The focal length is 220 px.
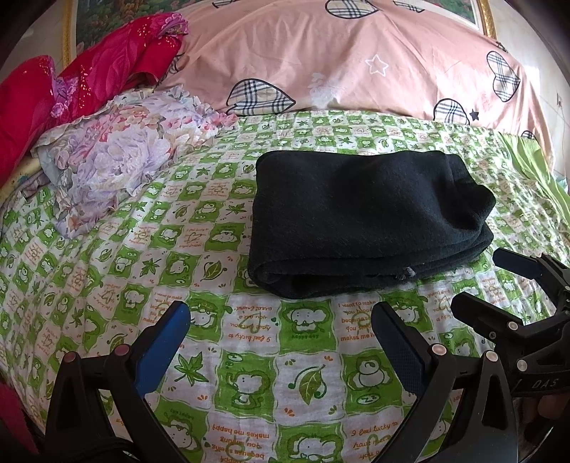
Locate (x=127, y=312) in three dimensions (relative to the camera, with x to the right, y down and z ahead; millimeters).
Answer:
(-141, 67, 159)

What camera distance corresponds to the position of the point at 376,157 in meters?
0.19

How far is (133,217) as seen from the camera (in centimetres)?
26.4

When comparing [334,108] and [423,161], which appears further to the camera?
[334,108]

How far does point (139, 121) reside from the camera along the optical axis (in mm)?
336

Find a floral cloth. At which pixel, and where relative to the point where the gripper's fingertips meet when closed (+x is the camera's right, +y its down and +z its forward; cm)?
(120, 156), offset (-28.8, -18.6, 17.0)

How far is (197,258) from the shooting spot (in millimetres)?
211

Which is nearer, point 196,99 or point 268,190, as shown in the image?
point 268,190

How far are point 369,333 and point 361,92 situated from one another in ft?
1.68

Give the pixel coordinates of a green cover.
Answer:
(534,171)

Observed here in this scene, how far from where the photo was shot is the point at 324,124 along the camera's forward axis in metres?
0.42

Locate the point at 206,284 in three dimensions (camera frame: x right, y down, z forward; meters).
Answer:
(-0.065, 0.039, 0.184)

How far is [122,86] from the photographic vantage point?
342mm

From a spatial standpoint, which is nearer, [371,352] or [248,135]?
[371,352]

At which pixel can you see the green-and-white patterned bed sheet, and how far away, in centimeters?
[249,374], 12.3 centimeters

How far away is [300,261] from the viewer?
5.23 inches

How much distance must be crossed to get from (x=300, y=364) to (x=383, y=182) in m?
0.15

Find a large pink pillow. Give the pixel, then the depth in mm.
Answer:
[356, 60], 360 mm

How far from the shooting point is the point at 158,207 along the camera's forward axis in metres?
0.28

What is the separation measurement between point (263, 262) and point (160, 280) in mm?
122

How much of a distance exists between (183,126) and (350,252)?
1.493 ft
